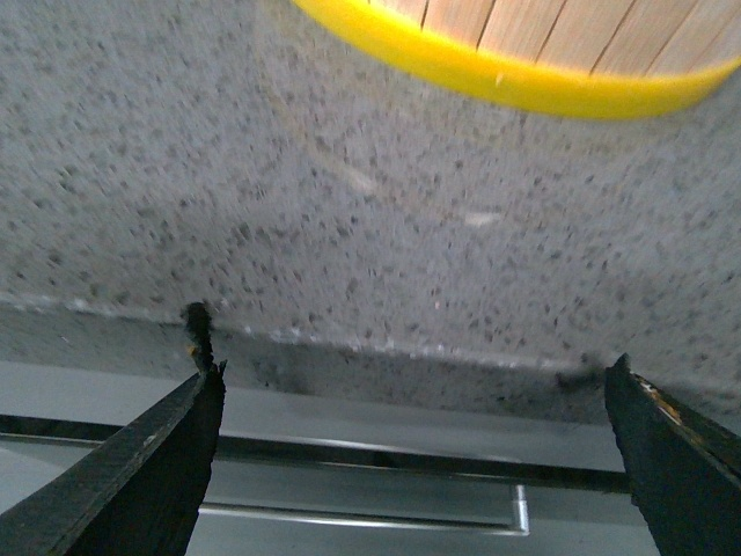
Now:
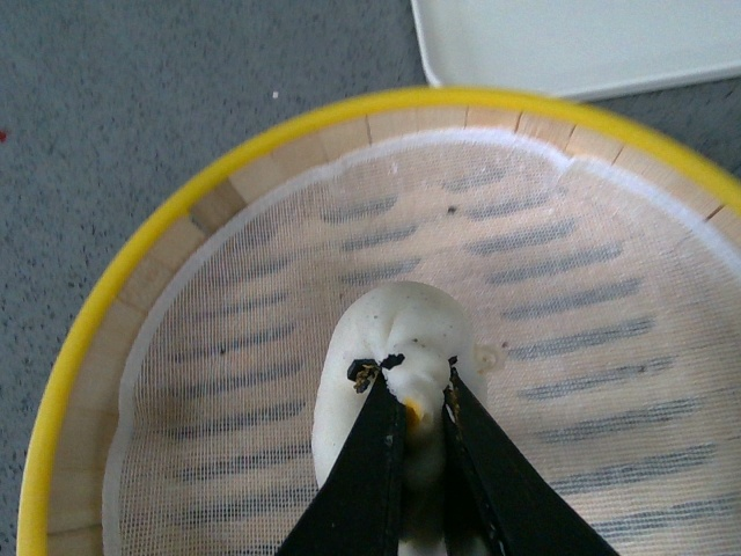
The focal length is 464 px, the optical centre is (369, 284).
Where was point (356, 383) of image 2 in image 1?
moved
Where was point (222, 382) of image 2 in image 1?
out of view
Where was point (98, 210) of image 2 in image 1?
out of view
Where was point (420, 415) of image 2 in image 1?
moved
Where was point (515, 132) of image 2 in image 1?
out of view
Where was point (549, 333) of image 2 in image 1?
out of view
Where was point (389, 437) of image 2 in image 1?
on the gripper
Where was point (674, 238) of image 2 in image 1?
out of view
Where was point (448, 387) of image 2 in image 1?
on the gripper
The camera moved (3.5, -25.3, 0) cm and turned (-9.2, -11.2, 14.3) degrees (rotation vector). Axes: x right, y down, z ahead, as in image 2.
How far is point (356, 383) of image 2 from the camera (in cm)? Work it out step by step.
Match in image 1: it moved, so can't triangulate
Depth ≈ 9.5 cm
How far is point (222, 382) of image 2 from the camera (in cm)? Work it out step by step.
Match in image 1: out of view, so can't triangulate
Depth ≈ 16.2 cm
